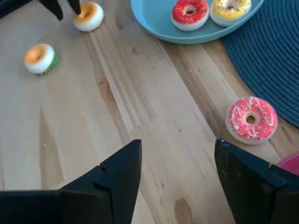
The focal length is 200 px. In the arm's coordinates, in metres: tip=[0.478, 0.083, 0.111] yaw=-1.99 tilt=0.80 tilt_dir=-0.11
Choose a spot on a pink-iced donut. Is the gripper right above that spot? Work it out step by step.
Pink-iced donut: at (251, 119)
Where the gripper would land: (203, 170)
Offset right in the picture ≈ 0.053 m
Offset up in the picture ≈ 0.046 m
Picture right, in the arm's axes = (cos(yaw), sin(yaw)) = (cos(-1.99), sin(-1.99)) = (-0.407, -0.913)
Picture up, in the arm's axes = (-sin(yaw), cos(yaw)) = (0.913, -0.407)
Move = offset right × picture right + offset up × picture up = 0.053 × (-0.407, -0.913) + 0.046 × (0.913, -0.407) = (0.020, -0.067) m
Target = tip + move = (0.478, 0.083) + (0.020, -0.067) = (0.498, 0.016) m
Length of the move = √(0.020² + (-0.067)²) = 0.070 m
Lined up (within 0.02 m)? 0.070 ≥ 0.02, so no
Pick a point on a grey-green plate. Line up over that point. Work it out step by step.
Grey-green plate: at (164, 32)
Where the gripper would land: (203, 170)
Offset right in the picture ≈ -0.037 m
Offset up in the picture ≈ 0.182 m
Picture right, in the arm's axes = (cos(yaw), sin(yaw)) = (cos(-1.99), sin(-1.99)) = (-0.407, -0.913)
Picture up, in the arm's axes = (-sin(yaw), cos(yaw)) = (0.913, -0.407)
Move = offset right × picture right + offset up × picture up = -0.037 × (-0.407, -0.913) + 0.182 × (0.913, -0.407) = (0.181, -0.040) m
Target = tip + move = (0.478, 0.083) + (0.181, -0.040) = (0.659, 0.043) m
Length of the move = √(0.181² + (-0.040)²) = 0.185 m
Lined up before moving (within 0.02 m)? 0.185 ≥ 0.02, so no
